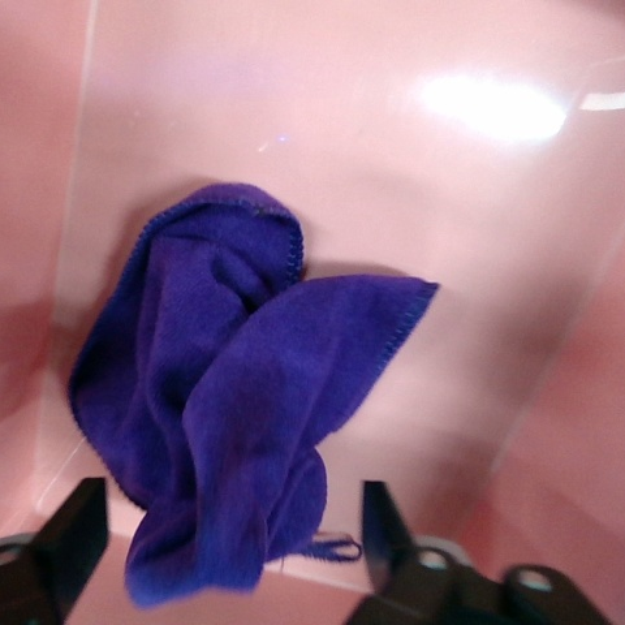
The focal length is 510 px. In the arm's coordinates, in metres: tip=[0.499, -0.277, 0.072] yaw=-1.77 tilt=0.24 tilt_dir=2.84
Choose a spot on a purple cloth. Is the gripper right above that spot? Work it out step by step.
Purple cloth: at (219, 365)
Where the gripper would land: (239, 497)
Gap right in the picture ≈ -0.007 m
Gap up in the picture ≈ 0.036 m
Picture right, in the arm's axes = (cos(yaw), sin(yaw)) = (cos(-1.77), sin(-1.77)) = (-0.198, -0.980)
Picture up, in the arm's axes = (-sin(yaw), cos(yaw)) = (0.980, -0.198)
Move = gap right × picture right + gap up × picture up = -0.007 × (-0.198, -0.980) + 0.036 × (0.980, -0.198) = (0.037, 0.000) m
Target = tip + move = (0.499, -0.277) + (0.037, 0.000) = (0.536, -0.277) m
Distance to move = √(0.037² + 0.000²) = 0.037 m
Lined up (within 0.02 m)? 0.037 ≥ 0.02, so no
